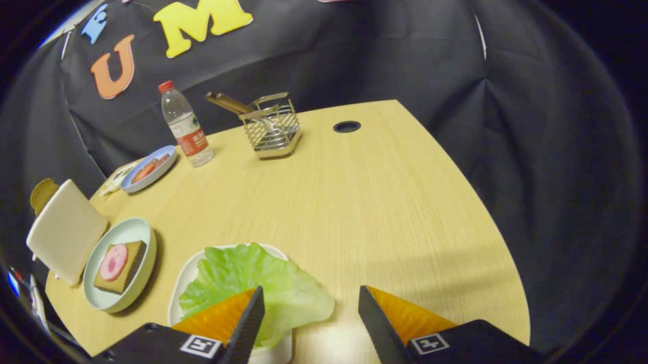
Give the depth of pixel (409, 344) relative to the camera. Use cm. It's 6.1 centimetres away.
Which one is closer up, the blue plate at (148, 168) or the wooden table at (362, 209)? That's the wooden table.
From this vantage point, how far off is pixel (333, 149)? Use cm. It's roughly 39.0 centimetres from the lens.
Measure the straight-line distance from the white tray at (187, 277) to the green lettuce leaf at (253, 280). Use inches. 4.0 inches or so.
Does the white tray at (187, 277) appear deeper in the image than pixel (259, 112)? nope
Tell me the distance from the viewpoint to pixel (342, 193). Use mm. Somewhere near 288 millimetres.
